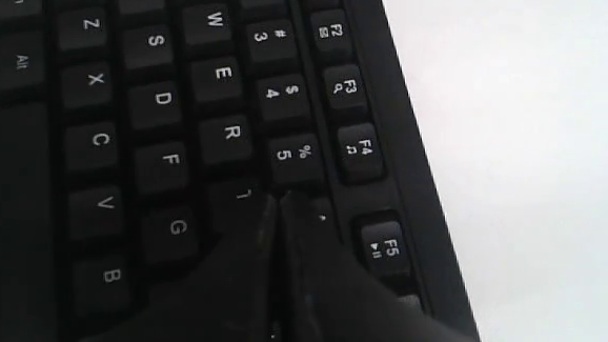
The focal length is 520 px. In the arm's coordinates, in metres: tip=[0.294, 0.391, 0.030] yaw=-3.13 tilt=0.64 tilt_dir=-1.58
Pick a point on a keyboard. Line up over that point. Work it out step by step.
Keyboard: at (169, 52)
Spot straight below the gripper: (273, 260)
Gap right in the image ≈ -0.032 m
Gap up in the image ≈ 0.061 m
Image right, in the arm's axes = (cos(yaw), sin(yaw)) = (cos(-3.13), sin(-3.13)) = (-1.000, -0.012)
Image up, in the arm's axes = (-sin(yaw), cos(yaw)) = (0.012, -1.000)
Move = gap right * image right + gap up * image up = -0.032 * (-1.000, -0.012) + 0.061 * (0.012, -1.000) = (0.033, -0.061) m
New position = tip + move = (0.294, 0.391) + (0.033, -0.061) = (0.327, 0.330) m
Length of the move = sqrt(0.033^2 + (-0.061)^2) = 0.069 m
Lined up to begin with (within 0.02 m)? 0.069 >= 0.02, so no
